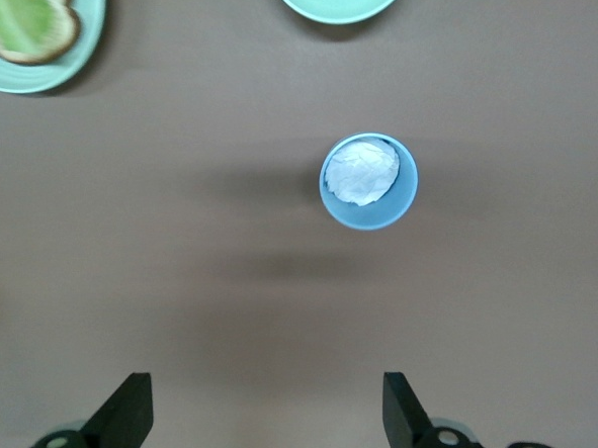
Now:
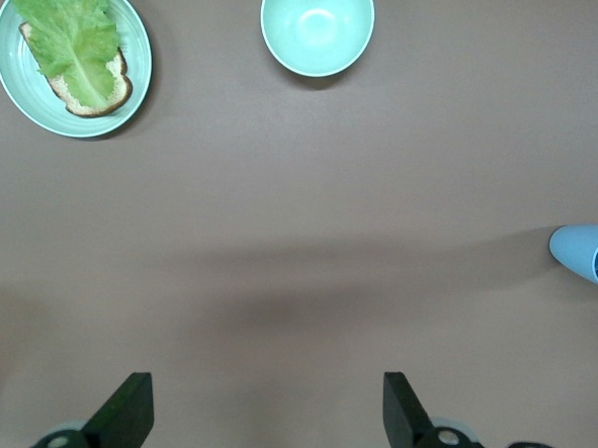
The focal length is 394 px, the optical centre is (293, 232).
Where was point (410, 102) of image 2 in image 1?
[463, 66]
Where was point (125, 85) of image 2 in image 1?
[71, 22]
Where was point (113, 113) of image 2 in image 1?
[58, 61]
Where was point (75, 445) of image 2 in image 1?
on the gripper
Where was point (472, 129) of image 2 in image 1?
[544, 110]
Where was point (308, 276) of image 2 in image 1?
[307, 285]
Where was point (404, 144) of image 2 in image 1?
[448, 124]
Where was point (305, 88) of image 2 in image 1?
[318, 38]
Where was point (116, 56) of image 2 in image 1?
out of view
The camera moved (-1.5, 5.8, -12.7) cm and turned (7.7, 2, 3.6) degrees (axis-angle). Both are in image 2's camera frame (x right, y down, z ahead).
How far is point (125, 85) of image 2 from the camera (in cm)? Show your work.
In image 1: (71, 22)
Lens distortion: small
Without the rotation = (71, 22) rotated by (-7.7, -2, -3.6) degrees = (55, 96)
Shift in x = 55 − 125 = -70 px
Pixels from centre = 55 − 293 = -238 px
Depth = (focal length × move right − pixels from centre × move ahead) ÷ shift = (394 × (-1.5) − (-238) × (-12.7)) ÷ (-70) = (-591 − 3022.6) ÷ (-70) = -3613.6 ÷ (-70) = 51.6 cm
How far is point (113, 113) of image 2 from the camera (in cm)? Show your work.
In image 1: (58, 61)
Lens distortion: small
Without the rotation = (58, 61) rotated by (-7.7, -2, -3.6) degrees = (42, 133)
Shift in x = 42 − 113 = -71 px
Pixels from centre = 42 − 293 = -251 px
Depth = (focal length × move right − pixels from centre × move ahead) ÷ shift = (394 × (-1.5) − (-251) × (-12.7)) ÷ (-71) = (-591 − 3187.7) ÷ (-71) = -3778.7 ÷ (-71) = 53.2 cm
